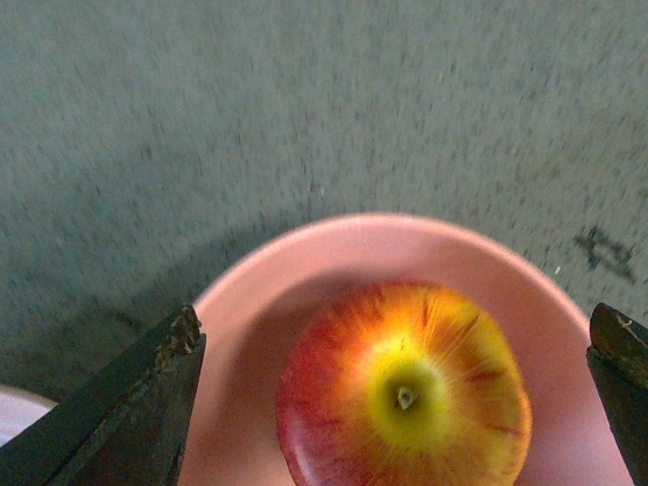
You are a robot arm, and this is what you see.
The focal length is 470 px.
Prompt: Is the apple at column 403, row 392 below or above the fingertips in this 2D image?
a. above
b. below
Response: b.

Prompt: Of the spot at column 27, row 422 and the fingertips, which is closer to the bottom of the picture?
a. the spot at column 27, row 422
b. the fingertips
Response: a.

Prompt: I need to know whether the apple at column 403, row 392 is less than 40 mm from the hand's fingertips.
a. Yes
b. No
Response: a.

